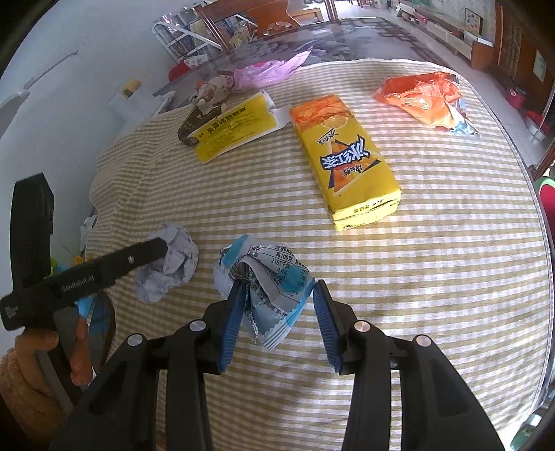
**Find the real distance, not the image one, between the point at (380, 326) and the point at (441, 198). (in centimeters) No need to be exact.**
12

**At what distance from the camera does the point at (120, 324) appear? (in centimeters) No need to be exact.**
23

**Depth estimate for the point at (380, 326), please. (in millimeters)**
135

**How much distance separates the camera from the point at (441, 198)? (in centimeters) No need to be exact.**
15

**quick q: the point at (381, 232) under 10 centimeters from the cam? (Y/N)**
N

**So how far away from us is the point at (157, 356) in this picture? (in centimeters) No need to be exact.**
6

